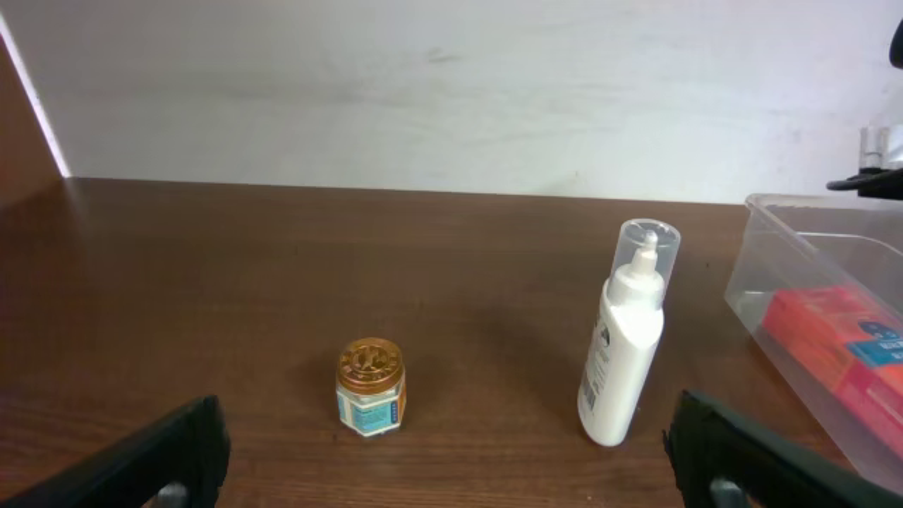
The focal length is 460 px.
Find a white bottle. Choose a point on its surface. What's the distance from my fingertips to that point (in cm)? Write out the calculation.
Where the fingertips would meet: pixel (449, 417), depth: about 9.5 cm
White bottle: pixel (631, 318), depth: about 23.9 cm
Forward = object depth - fingertip depth = 23.9 - 9.5 = 14.4 cm
Right of the fingertips: about 9.4 cm
Down from the fingertips: about -0.1 cm
Straight-line distance = sqrt(forward^2 + right^2 + down^2) = sqrt(14.4^2 + 9.4^2 + (-0.1)^2) = 17.2 cm
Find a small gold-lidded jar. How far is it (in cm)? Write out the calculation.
Pixel: (371, 392)
Edges: (371, 337), (371, 435)
Span in the image = 435 - 337 = 98 px
Physical span: about 6.0 cm
Distance from the camera = focal length * physical span / span in the image = 460 * 6.0 / 98 = 28.2 cm
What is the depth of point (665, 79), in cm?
55.3
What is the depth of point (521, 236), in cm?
53.0
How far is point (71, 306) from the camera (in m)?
0.398
